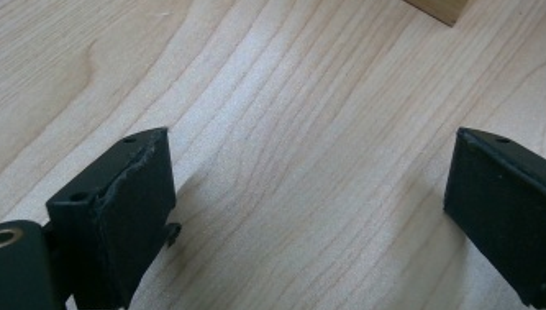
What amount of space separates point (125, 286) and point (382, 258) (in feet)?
0.206

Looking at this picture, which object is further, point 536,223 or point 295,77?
point 295,77

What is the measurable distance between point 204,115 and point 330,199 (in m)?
0.047

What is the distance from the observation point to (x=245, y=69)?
12.1 centimetres

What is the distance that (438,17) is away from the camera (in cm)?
12.7

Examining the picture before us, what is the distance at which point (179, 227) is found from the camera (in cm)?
9.9

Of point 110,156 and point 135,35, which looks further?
point 135,35

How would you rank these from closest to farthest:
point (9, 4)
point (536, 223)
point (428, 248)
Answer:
point (536, 223) → point (428, 248) → point (9, 4)

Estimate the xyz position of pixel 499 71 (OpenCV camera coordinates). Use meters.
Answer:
(0.077, -0.029, 0.118)

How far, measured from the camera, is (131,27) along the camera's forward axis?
13.0cm

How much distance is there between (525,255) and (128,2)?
0.145 metres

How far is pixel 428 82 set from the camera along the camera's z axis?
0.117 meters

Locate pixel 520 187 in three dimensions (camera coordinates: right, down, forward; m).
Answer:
(0.044, 0.006, 0.061)

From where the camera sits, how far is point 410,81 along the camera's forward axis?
0.117 metres

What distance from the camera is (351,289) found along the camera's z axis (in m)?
0.090

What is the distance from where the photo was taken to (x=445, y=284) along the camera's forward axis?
3.55 inches

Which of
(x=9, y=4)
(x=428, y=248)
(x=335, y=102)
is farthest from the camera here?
(x=9, y=4)

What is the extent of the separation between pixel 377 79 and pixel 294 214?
0.054 m

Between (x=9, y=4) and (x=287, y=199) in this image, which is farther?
(x=9, y=4)

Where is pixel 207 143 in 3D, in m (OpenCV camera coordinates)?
(-0.020, -0.003, 0.110)

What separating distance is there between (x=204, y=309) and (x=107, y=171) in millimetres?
43

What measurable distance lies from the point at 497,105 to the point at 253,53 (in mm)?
83

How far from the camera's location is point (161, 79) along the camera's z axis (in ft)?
0.394
